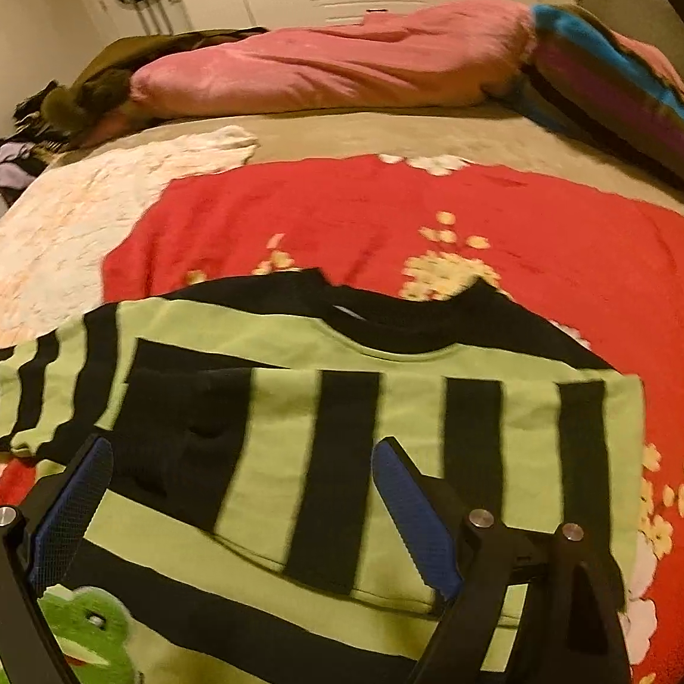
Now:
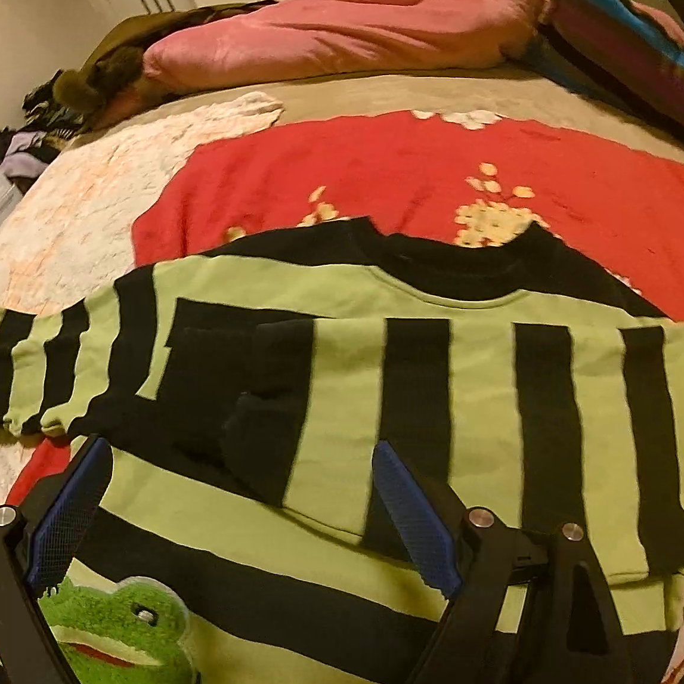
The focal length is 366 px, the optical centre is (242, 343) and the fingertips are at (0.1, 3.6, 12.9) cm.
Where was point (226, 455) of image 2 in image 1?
[168, 485]
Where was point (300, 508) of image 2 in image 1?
[230, 537]
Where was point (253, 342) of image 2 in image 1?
[197, 386]
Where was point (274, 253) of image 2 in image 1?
[225, 300]
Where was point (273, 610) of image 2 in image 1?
[204, 623]
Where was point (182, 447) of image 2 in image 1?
[132, 475]
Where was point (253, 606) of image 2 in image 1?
[186, 618]
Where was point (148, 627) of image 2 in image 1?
[98, 631]
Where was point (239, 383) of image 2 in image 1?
[182, 422]
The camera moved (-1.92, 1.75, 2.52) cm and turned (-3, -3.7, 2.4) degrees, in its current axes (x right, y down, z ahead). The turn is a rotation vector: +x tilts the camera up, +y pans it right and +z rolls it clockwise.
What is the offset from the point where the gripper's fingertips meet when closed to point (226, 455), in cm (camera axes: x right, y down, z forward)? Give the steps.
Match in image 1: (168, 485)
Lens distortion: too large to triangulate
Depth by eye ≈ 19.3 cm
Right of the camera ≈ -0.9 cm
Down from the camera ≈ 6.1 cm
Offset = (right, down, depth) − fingertips = (-0.9, 6.1, 19.3) − (0.1, 3.6, 12.9) = (-1.0, 2.5, 6.4) cm
If I closed now, would that point be between the fingertips? no
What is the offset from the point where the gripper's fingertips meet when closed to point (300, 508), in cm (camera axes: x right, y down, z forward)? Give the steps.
Match in image 1: (230, 537)
Lens distortion: too large to triangulate
Depth by eye ≈ 17.0 cm
Right of the camera ≈ 2.9 cm
Down from the camera ≈ 8.4 cm
Offset = (right, down, depth) − fingertips = (2.9, 8.4, 17.0) − (0.1, 3.6, 12.9) = (2.8, 4.8, 4.1) cm
If I closed now, would that point be between the fingertips? no
